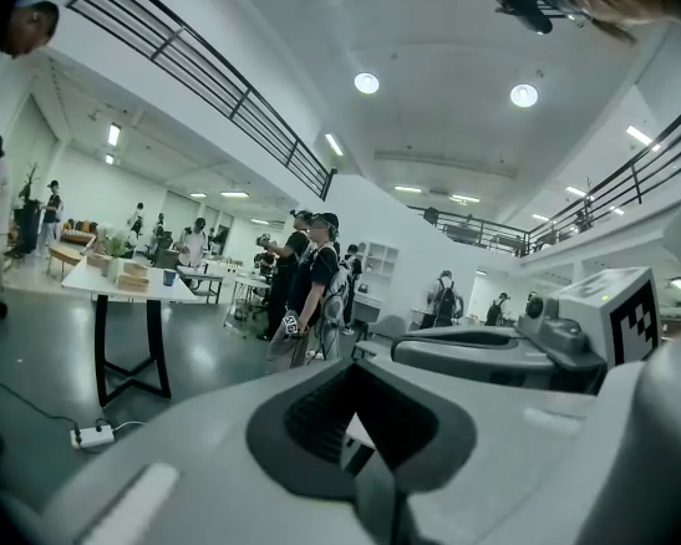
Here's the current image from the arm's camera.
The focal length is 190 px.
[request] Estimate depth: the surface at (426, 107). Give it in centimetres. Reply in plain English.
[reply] Seen from the camera, the surface at (426, 107) lies at a depth of 346.7 centimetres.
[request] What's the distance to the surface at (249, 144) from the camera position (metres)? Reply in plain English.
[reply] The camera is separated from the surface at (249, 144) by 2.541 metres.
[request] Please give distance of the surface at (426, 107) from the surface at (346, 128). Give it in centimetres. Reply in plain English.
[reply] distance from the surface at (426, 107) to the surface at (346, 128) is roughly 224.9 centimetres
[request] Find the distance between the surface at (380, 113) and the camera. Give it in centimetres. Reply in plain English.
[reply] The surface at (380, 113) is at a depth of 419.1 centimetres.
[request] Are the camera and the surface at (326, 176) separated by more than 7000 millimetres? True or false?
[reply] false
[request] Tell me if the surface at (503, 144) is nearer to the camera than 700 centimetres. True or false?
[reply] true
